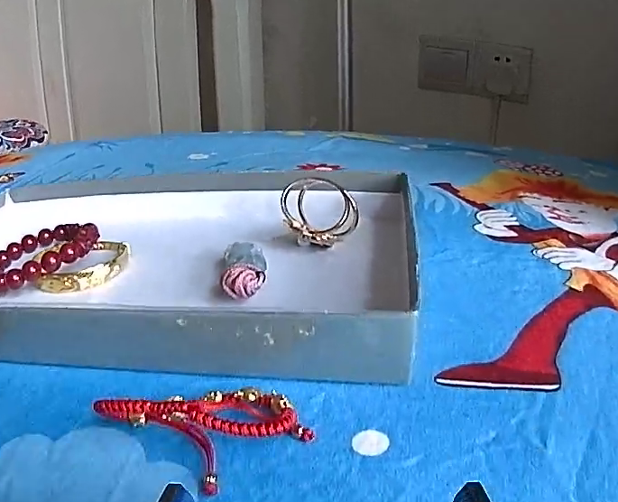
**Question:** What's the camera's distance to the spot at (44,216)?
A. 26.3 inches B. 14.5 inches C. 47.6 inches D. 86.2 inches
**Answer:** B. 14.5 inches

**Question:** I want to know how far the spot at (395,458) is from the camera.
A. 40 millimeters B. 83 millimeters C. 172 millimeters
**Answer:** C. 172 millimeters

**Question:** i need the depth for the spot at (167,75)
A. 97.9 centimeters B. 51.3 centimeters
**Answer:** A. 97.9 centimeters

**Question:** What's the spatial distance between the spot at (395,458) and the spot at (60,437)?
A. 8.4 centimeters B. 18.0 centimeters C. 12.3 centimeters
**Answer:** C. 12.3 centimeters

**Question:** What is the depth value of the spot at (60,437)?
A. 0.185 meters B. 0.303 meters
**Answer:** A. 0.185 meters

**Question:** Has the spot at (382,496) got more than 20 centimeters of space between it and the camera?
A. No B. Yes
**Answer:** A. No

